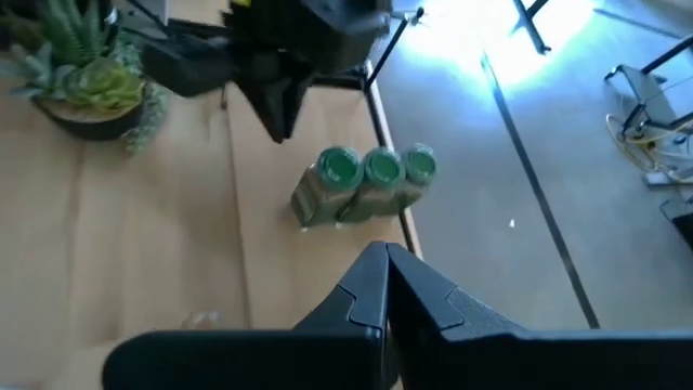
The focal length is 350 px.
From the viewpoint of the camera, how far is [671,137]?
2.432 metres

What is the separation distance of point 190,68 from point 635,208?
2744mm

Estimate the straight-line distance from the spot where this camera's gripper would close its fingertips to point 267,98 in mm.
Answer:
201

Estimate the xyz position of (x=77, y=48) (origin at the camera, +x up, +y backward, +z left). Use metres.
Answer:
(0.140, -0.331, 0.263)

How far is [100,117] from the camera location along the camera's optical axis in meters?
0.345

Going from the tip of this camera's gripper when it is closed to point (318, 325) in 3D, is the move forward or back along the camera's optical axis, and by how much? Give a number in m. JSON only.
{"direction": "back", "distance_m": 0.051}

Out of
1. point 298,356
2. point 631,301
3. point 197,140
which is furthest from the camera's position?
point 631,301

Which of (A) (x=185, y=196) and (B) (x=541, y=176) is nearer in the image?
(A) (x=185, y=196)

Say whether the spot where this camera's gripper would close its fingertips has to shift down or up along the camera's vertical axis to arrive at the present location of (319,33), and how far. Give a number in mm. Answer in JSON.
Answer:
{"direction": "up", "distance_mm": 116}

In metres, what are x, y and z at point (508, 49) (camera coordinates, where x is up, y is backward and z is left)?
(0.995, -2.377, -1.062)

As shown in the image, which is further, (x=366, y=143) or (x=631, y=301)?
(x=631, y=301)

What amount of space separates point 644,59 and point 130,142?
4.081m

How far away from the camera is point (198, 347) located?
1.35 inches

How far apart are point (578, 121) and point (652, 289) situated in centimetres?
110.4

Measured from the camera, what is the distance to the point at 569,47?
2705 millimetres

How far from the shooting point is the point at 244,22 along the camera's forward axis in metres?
0.235

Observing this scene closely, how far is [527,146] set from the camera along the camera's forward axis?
2.027m

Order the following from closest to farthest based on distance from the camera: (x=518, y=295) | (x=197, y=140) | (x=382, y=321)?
(x=382, y=321) → (x=197, y=140) → (x=518, y=295)

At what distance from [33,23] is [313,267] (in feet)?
1.394

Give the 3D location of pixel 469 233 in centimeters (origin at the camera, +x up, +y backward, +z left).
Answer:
(-17.8, -163.1, -54.3)

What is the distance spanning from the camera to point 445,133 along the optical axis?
1.823 meters

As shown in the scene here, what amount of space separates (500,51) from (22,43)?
249.5cm

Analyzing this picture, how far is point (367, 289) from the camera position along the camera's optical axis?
73 mm

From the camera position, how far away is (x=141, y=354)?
35 mm

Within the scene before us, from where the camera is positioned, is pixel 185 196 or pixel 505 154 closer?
pixel 185 196

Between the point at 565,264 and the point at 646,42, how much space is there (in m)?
2.877

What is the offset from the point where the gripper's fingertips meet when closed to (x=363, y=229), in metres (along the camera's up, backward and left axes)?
(-0.022, -0.314, -0.002)
